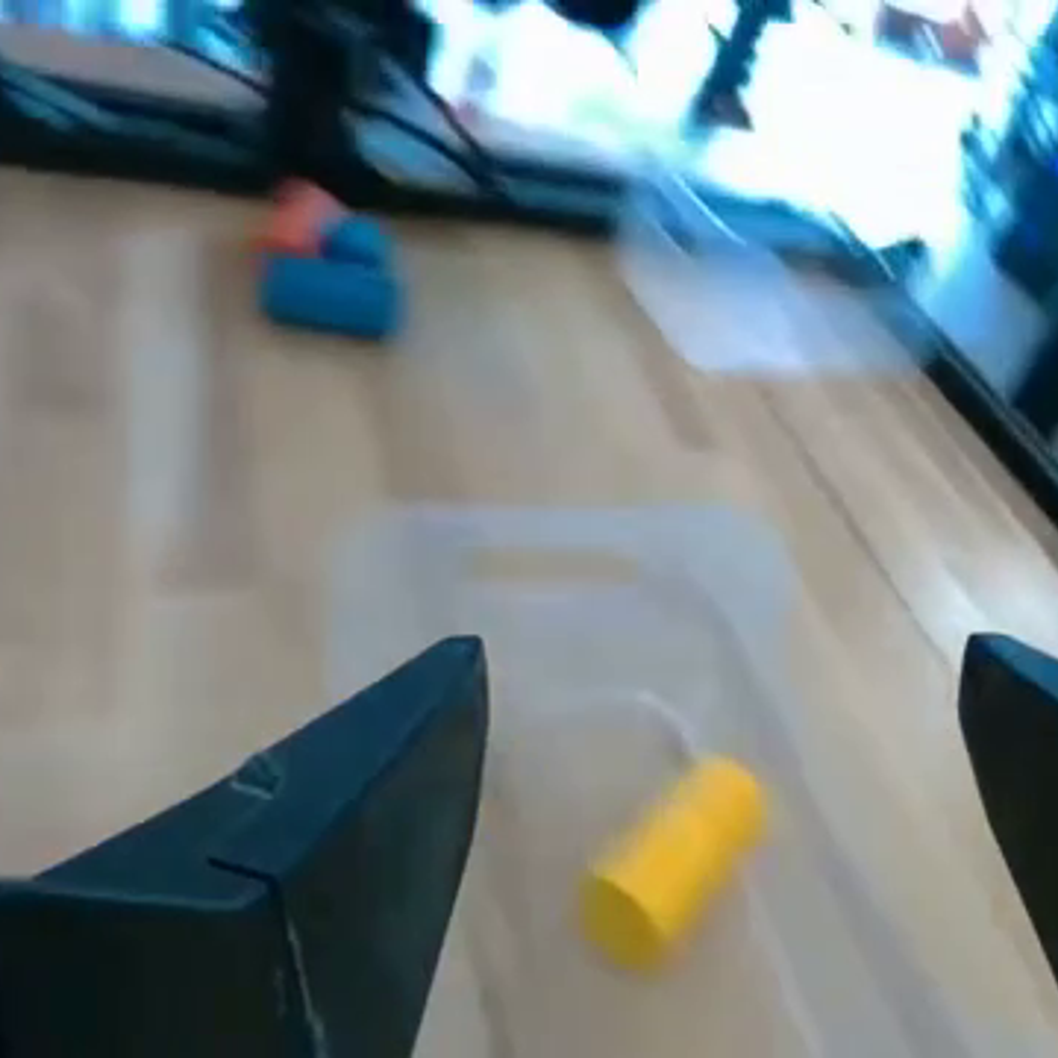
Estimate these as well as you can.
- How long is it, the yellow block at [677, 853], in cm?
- 6.8 centimetres
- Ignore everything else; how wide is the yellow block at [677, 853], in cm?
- 3.1 centimetres
